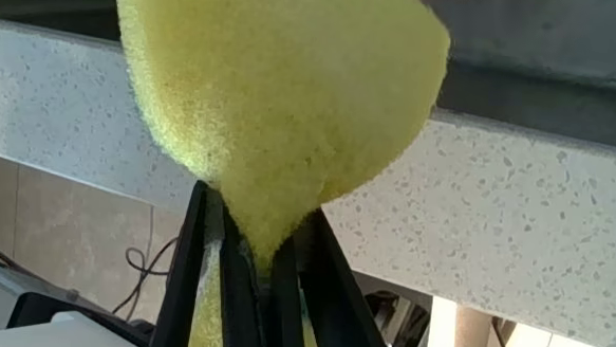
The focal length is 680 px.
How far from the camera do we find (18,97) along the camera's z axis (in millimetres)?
483

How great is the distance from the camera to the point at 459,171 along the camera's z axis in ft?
1.284

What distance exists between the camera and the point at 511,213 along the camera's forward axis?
0.385 m

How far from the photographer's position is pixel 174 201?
1.477 ft

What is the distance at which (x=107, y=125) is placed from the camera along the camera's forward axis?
1.510ft

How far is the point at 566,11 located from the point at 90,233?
122.1 centimetres

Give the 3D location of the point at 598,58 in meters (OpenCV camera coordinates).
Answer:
(0.207, -0.082, 0.549)

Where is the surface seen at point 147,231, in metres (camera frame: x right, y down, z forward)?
(-0.355, 0.126, 1.468)

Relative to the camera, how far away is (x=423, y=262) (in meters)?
0.406

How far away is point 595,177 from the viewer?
36.9 cm

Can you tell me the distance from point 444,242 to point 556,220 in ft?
0.188

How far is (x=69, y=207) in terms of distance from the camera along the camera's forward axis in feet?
5.040

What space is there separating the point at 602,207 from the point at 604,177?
15mm

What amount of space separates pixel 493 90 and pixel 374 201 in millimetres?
141

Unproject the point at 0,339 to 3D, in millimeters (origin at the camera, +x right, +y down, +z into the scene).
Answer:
(-194, 104, 402)

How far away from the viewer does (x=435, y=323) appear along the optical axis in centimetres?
107.3
